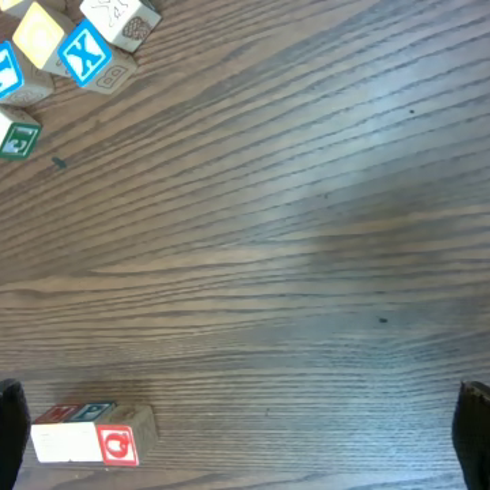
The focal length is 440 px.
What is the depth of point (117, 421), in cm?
30.9
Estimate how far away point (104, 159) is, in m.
0.308
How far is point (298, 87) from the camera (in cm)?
26.0
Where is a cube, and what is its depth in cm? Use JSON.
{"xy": [98, 63], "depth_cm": 26.4}
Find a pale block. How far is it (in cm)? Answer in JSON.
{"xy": [44, 29], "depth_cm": 27.1}
